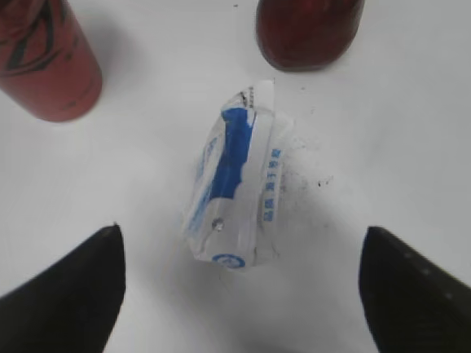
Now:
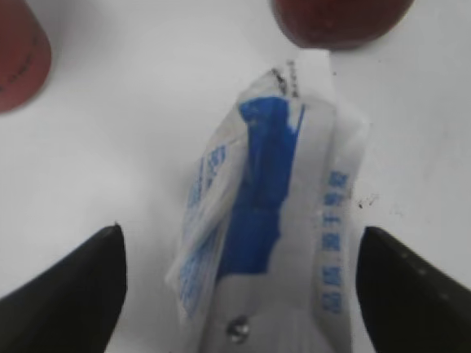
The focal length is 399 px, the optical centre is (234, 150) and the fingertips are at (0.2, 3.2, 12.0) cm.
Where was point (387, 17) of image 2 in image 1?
[335, 49]
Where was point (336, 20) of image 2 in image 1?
[298, 52]
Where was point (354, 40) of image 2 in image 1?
[314, 64]
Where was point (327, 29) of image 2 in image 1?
[293, 58]
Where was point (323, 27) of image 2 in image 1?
[290, 57]
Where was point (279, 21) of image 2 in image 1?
[263, 52]
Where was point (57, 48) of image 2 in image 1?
[106, 73]
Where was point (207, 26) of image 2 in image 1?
[210, 56]
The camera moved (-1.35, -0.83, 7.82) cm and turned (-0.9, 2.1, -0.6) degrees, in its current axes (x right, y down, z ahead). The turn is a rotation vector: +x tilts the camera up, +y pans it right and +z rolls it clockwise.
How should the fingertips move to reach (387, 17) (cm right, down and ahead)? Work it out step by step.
Same point in image 1: (335, 49)
Lens distortion: small
Corrected for the turn = (335, 49) rotated by (0.9, -2.1, 0.6) degrees = (321, 44)
Shift in x = 321 - 387 = -66 px
Pixels from centre = 321 - 234 = 87 px
Depth = (focal length * move right - pixels from centre * move ahead) / shift = (399 * (-1.35) - 87 * 7.82) / (-66) = (-538.65 - 680.34) / (-66) = -1218.99 / (-66) = 18.5 cm
Right of the camera = (x - centre x) * depth / focal length = (387 - 234) * 18.5 / 399 = 7.1 cm
Down from the camera = (y - centre y) * depth / focal length = (17 - 150) * 18.5 / 399 = -6.2 cm
From the fingertips = (right, down, depth) - fingertips = (7.1, -6.2, 18.5) - (0.2, 3.2, 12.0) = (6.9, -9.4, 6.5) cm
If I closed now, would that point be between the fingertips? no
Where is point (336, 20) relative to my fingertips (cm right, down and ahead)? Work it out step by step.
Same point in image 1: (298, 52)
Lens distortion: small
Corrected for the turn = (298, 52) rotated by (0.9, -2.1, 0.6) degrees = (284, 46)
Shift in x = 284 - 336 = -52 px
Pixels from centre = 284 - 234 = 50 px
Depth = (focal length * move right - pixels from centre * move ahead) / shift = (399 * (-1.35) - 50 * 7.82) / (-52) = (-538.65 - 391) / (-52) = -929.65 / (-52) = 17.9 cm
Right of the camera = (x - centre x) * depth / focal length = (336 - 234) * 17.9 / 399 = 4.6 cm
Down from the camera = (y - centre y) * depth / focal length = (20 - 150) * 17.9 / 399 = -5.8 cm
From the fingertips = (right, down, depth) - fingertips = (4.6, -5.8, 17.9) - (0.2, 3.2, 12.0) = (4.4, -9.0, 5.9) cm
If I closed now, would that point be between the fingertips? no
